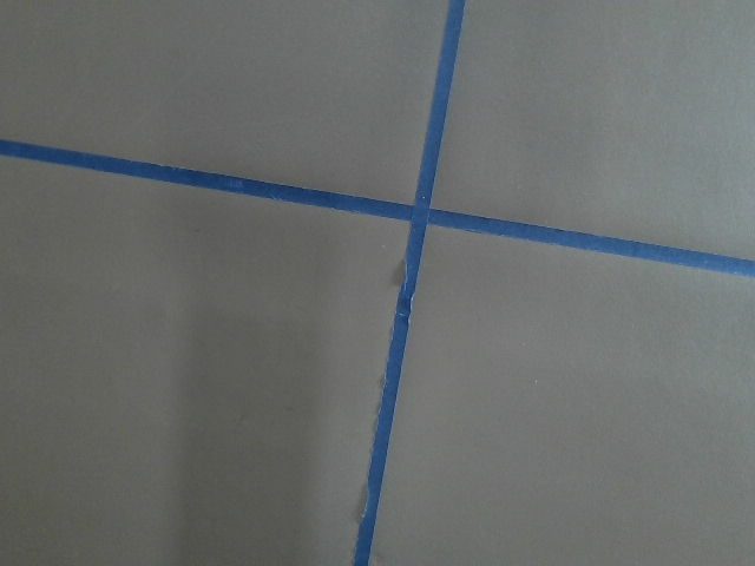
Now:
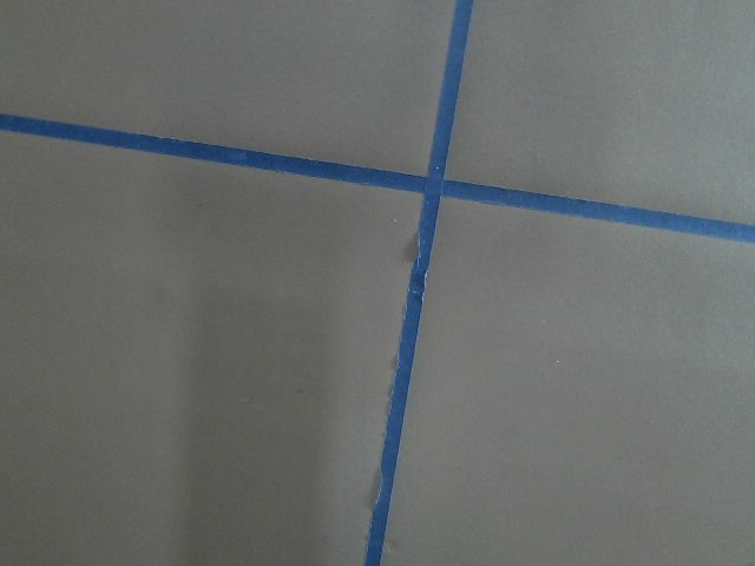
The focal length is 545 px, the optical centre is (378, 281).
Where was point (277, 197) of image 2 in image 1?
[272, 223]
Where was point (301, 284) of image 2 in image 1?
[293, 306]
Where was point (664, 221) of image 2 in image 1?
[636, 249]
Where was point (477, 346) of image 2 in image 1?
[460, 366]
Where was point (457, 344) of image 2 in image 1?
[441, 365]
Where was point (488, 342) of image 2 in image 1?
[471, 363]
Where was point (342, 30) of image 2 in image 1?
[335, 67]
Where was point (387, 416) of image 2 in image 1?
[374, 433]
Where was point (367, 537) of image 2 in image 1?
[354, 550]
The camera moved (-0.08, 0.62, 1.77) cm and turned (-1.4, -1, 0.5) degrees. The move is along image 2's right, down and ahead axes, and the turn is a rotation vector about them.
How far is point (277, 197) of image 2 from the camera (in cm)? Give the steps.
In image 1: (272, 223)
Lens distortion: small
With the camera's turn undone = (272, 223) rotated by (1.4, 1, -0.5) degrees = (281, 211)
Disparity in y = 211 − 197 = 14 px
Pixels from centre = 211 − 281 = -70 px
Depth = (focal length × move down − pixels from centre × move ahead) / disparity = (545 × 0.62 − (-70) × 1.77) / 14 = (337.9 − (-123.9)) / 14 = 461.8 / 14 = 33.0 cm
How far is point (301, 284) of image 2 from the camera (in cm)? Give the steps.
In image 1: (293, 306)
Lens distortion: small
With the camera's turn undone = (293, 306) rotated by (1.4, 1, -0.5) degrees = (303, 293)
Disparity in y = 293 − 284 = 9 px, too small to triangulate
Estimated depth ≈ 33.8 cm
